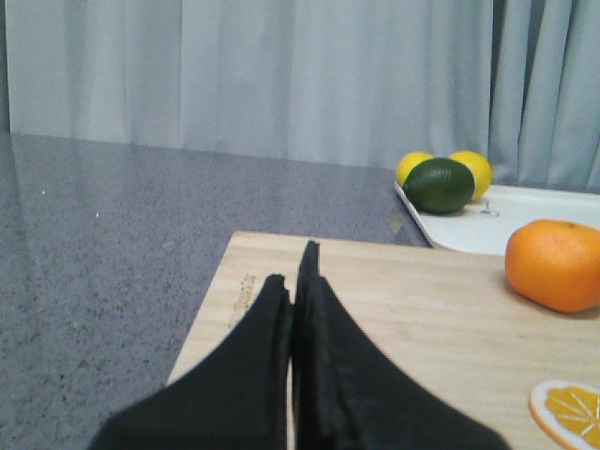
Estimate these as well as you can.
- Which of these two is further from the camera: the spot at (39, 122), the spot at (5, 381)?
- The spot at (39, 122)
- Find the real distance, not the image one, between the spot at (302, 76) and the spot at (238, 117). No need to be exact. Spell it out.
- Thirteen centimetres
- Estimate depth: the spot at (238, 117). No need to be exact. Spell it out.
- Seventy-seven centimetres
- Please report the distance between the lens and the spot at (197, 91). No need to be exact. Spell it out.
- Seventy-six centimetres
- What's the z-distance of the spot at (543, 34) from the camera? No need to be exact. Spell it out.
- Seventy-two centimetres
